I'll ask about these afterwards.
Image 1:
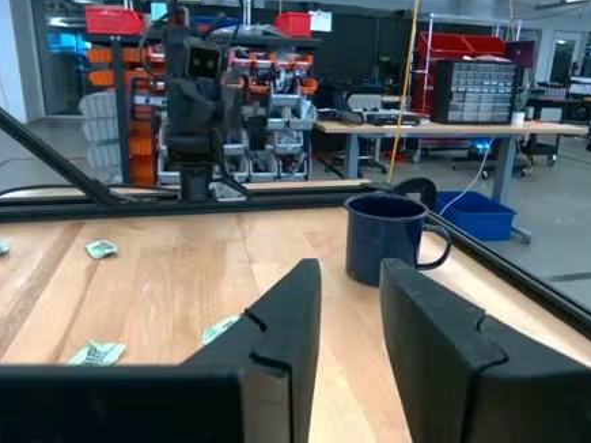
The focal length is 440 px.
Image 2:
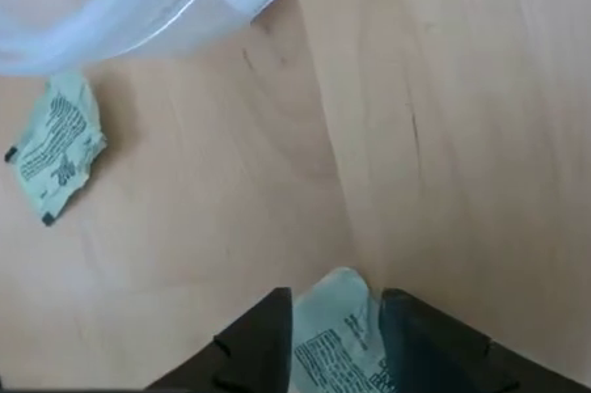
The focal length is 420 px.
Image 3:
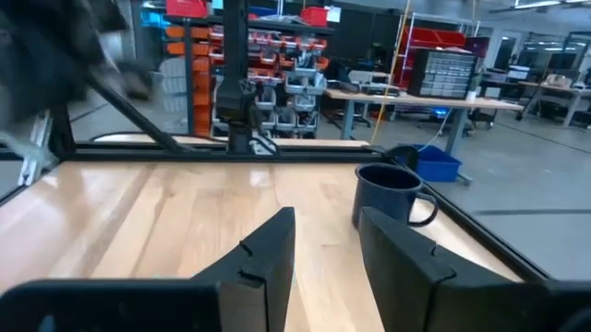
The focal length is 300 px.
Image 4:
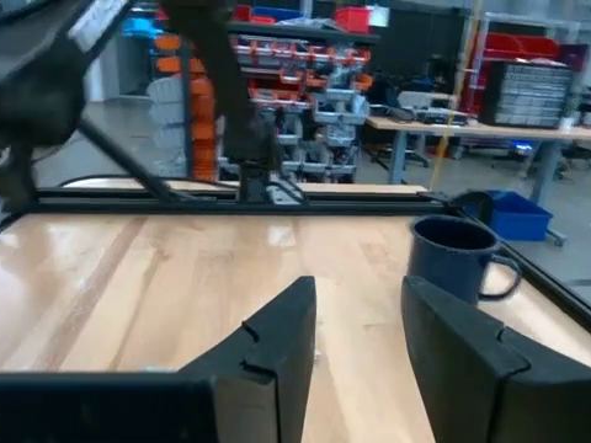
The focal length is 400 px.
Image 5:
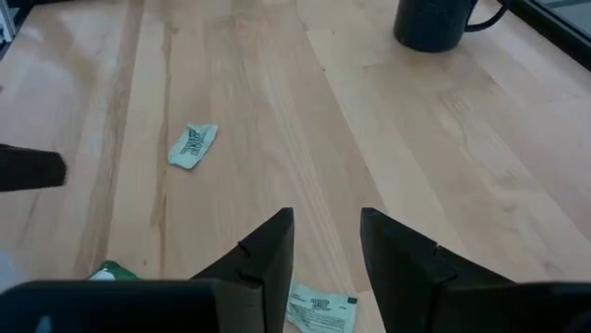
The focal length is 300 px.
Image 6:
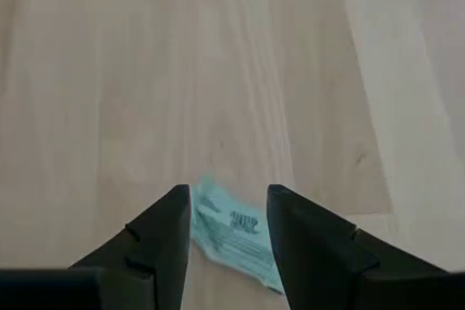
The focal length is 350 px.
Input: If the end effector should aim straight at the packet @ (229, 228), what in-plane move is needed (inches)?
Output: right by 0.2 inches, down by 1.3 inches
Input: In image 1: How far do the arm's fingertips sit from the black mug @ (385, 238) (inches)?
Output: 15.7 inches
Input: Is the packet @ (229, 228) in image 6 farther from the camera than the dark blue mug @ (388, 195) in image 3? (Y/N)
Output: N
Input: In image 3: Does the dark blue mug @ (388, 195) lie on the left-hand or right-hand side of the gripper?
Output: right
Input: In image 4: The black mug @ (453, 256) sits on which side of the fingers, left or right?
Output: right
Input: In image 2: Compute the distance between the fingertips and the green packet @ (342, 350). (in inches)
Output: 0.5 inches
